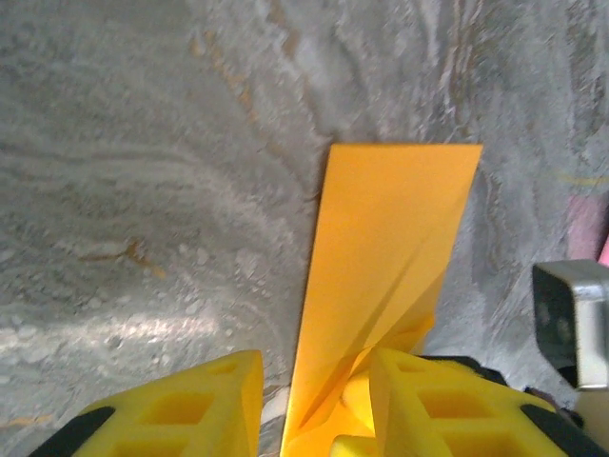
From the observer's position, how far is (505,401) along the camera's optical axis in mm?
64

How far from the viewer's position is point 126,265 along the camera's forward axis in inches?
3.73

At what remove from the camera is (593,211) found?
0.331m

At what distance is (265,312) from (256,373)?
0.155ft

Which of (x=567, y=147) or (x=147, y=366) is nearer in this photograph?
(x=147, y=366)

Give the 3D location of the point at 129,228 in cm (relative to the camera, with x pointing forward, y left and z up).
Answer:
(9.2, 4.4, 0.0)

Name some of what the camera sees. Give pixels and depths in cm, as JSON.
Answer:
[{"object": "paper", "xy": [384, 248], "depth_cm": 15.8}]

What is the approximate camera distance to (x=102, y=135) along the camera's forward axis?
0.265 feet

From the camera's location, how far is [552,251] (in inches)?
11.96

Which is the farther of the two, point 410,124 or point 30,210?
point 410,124

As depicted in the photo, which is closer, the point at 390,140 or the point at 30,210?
the point at 30,210

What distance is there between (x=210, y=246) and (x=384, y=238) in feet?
0.248

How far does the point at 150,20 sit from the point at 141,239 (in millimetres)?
50

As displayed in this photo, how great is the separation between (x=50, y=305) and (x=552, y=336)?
17.9 cm

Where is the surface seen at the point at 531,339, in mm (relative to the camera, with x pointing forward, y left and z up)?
(369, -222, -110)

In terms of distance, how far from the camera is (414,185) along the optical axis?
0.151 meters

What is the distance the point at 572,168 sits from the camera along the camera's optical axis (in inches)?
10.21

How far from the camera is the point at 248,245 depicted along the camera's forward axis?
0.381 ft
